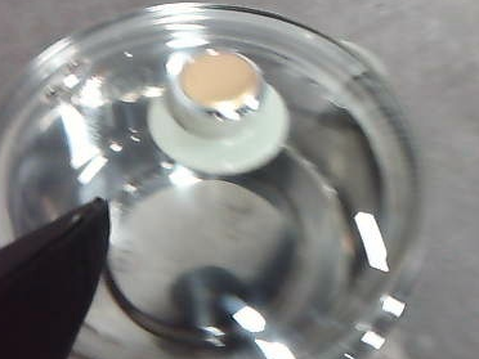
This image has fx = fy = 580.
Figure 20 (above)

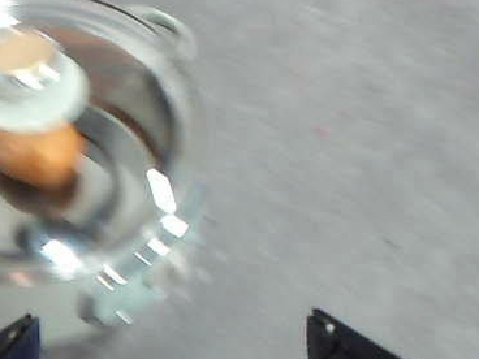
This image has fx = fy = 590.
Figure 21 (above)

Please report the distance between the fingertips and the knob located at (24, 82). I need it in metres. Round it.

0.26 m away.

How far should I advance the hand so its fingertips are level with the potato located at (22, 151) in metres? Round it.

0.30 m or so.

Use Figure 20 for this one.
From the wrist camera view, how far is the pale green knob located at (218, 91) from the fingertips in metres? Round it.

Around 0.17 m, I'd say.

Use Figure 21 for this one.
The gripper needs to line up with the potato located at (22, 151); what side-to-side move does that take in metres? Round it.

About 0.11 m left.

